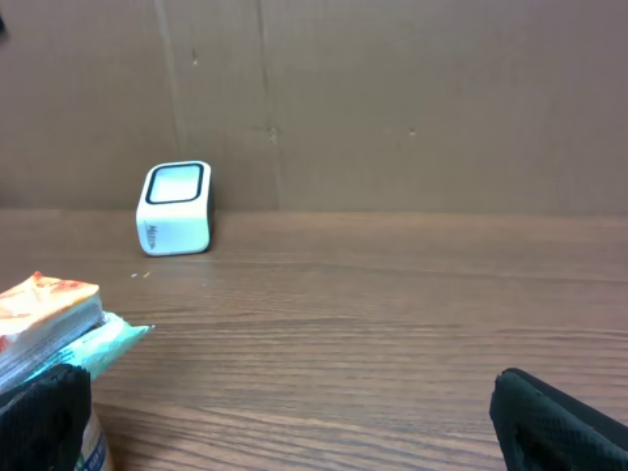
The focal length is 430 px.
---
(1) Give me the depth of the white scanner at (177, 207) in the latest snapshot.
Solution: 526 millimetres
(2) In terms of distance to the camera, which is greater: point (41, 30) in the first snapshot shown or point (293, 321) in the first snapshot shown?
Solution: Point (41, 30) in the first snapshot shown
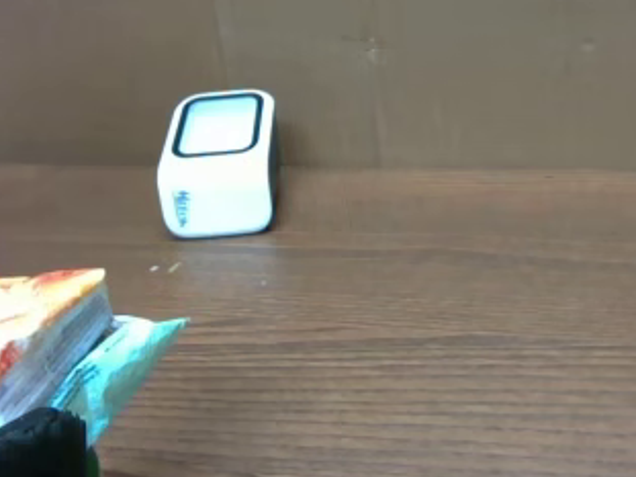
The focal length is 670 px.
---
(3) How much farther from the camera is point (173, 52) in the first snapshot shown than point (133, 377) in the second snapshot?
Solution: 315 millimetres
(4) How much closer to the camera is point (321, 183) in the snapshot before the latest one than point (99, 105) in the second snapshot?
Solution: 101 millimetres
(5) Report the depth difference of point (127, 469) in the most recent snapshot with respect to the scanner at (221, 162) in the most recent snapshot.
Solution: -192 millimetres
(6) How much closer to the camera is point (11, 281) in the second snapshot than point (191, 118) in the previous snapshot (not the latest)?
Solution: 353 millimetres
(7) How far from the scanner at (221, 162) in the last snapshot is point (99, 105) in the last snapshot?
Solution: 255 millimetres
